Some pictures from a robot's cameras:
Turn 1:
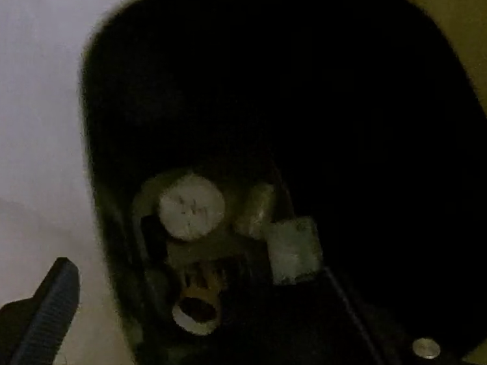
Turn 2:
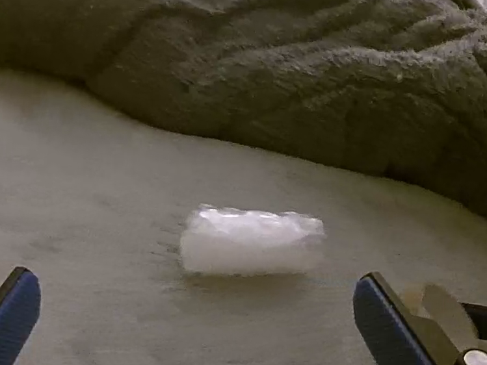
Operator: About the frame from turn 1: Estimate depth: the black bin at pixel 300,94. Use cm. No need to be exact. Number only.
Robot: 30
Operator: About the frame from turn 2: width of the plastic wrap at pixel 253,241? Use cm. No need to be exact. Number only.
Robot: 3
